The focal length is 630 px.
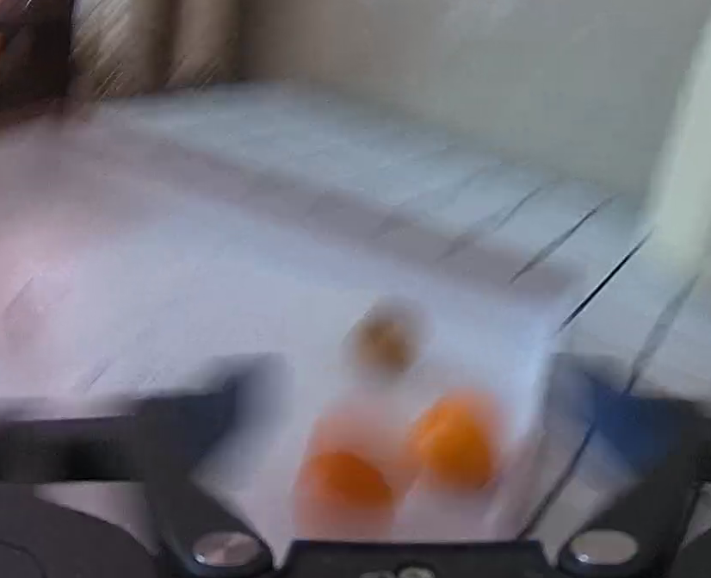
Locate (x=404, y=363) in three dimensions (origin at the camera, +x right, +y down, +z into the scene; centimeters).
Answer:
(2.0, 3.1, 26.4)

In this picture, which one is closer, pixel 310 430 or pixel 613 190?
pixel 310 430

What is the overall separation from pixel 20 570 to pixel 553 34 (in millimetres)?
561

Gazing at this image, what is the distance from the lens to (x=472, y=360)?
0.284m

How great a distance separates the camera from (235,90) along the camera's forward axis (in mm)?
764

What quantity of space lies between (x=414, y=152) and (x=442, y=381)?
1.106ft

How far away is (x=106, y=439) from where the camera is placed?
8.2 cm

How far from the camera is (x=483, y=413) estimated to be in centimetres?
21.3

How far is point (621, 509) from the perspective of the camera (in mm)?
64

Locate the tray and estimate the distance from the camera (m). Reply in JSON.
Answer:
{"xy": [132, 249], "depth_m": 0.326}

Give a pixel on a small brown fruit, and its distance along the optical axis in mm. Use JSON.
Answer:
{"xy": [386, 335], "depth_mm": 260}

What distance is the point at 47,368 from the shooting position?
0.233 meters

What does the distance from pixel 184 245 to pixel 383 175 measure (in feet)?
0.673

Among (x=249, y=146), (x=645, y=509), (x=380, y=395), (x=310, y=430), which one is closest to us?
(x=645, y=509)

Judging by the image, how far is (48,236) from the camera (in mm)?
322

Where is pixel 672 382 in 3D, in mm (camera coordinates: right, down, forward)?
(158, 51, 293)

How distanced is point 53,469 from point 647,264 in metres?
0.423

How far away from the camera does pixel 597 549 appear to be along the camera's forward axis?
5.8cm

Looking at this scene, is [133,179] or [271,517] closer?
[271,517]
